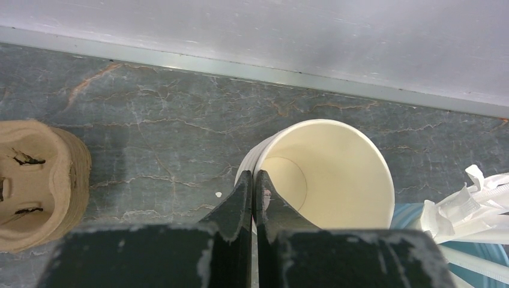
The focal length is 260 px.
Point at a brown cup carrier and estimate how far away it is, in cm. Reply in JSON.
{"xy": [45, 155], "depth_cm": 25.0}
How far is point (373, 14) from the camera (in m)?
0.255
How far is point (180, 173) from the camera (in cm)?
31.0
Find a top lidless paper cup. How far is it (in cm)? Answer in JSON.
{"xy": [324, 164], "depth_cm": 19.8}
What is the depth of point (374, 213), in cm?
16.5
